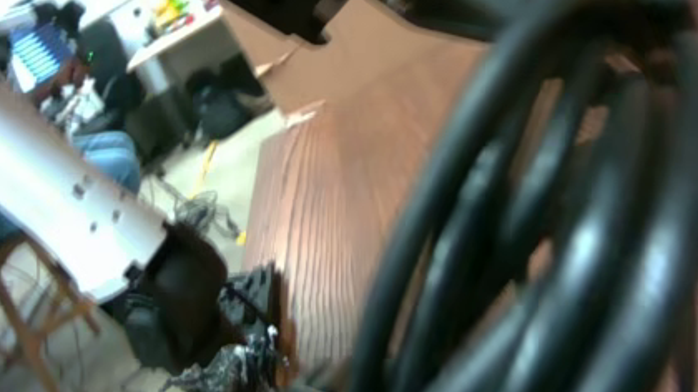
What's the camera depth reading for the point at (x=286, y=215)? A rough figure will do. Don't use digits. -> Seventy-one centimetres
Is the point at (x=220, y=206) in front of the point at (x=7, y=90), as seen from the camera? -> No
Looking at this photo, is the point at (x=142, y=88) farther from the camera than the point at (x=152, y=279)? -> Yes
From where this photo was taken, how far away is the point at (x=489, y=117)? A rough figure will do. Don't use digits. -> Six centimetres
